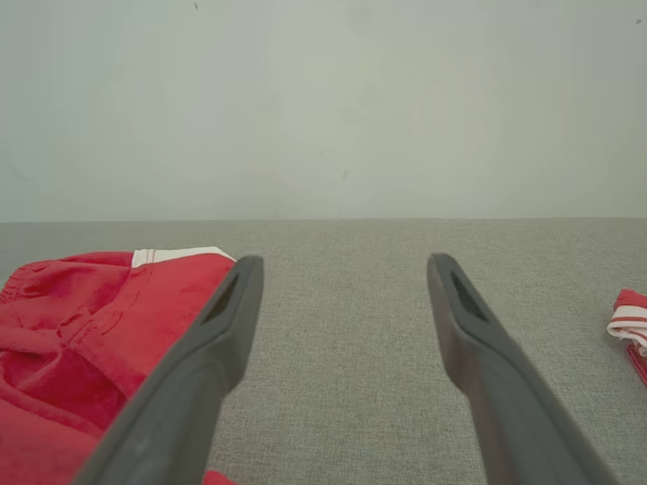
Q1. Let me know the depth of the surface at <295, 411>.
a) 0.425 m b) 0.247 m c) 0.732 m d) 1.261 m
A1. b) 0.247 m

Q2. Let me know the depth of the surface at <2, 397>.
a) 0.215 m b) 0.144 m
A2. a) 0.215 m

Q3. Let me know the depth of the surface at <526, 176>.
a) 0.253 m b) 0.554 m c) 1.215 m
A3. b) 0.554 m

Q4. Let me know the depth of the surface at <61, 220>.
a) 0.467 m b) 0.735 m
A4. b) 0.735 m

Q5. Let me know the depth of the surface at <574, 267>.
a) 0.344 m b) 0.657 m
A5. a) 0.344 m

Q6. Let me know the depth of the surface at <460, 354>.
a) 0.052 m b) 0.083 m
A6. b) 0.083 m

